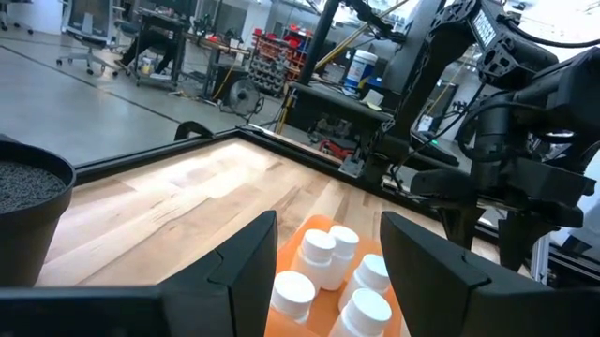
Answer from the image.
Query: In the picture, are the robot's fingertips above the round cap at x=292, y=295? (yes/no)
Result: Yes.
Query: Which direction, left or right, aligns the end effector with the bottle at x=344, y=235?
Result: Right, as far as I can tell.
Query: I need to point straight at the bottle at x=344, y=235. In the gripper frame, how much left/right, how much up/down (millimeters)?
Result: To line the gripper up with the bottle at x=344, y=235 in its own frame, it should move 38 millimeters right and 136 millimeters down.
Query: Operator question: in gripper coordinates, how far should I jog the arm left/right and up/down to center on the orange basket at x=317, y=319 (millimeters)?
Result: The gripper should go 5 millimeters right and 202 millimeters down.
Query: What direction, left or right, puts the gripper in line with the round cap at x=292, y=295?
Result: Going by the photo, left.
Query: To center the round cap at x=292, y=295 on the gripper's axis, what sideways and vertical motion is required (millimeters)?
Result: Aligning the claw with the round cap at x=292, y=295 in gripper coordinates takes 18 millimeters left and 118 millimeters down.
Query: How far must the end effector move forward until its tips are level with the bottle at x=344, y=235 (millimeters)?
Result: 212 millimeters or so.
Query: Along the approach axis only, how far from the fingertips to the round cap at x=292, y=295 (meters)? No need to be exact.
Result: Looks like 0.09 meters.
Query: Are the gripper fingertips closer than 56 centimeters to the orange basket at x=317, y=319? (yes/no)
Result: Yes
